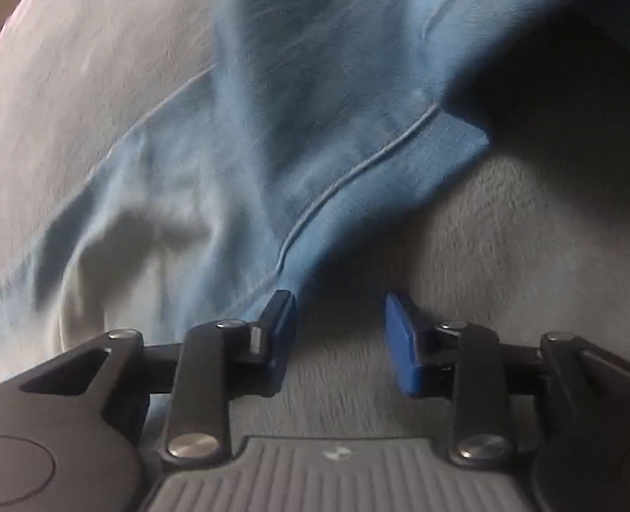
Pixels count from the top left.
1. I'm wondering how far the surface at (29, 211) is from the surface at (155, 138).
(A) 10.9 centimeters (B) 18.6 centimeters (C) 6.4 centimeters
(B)
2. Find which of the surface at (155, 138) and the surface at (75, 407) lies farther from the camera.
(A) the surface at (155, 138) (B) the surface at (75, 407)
(A)
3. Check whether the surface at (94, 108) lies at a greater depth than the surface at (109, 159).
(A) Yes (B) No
(A)
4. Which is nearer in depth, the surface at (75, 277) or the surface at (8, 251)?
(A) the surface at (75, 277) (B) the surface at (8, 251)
(A)
